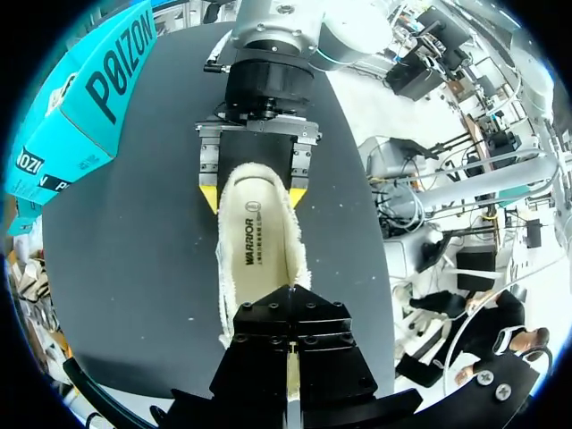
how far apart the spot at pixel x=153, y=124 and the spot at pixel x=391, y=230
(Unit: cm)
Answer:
About 111.2 cm.
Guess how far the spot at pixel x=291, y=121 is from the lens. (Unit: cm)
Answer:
About 17.7 cm.
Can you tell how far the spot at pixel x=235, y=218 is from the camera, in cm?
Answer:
About 18.3 cm.
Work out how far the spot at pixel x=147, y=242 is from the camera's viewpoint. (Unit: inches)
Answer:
About 7.3 in.
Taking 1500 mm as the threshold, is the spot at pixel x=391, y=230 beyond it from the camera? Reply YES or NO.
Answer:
NO.
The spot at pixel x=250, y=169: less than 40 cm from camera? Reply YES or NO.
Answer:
YES.
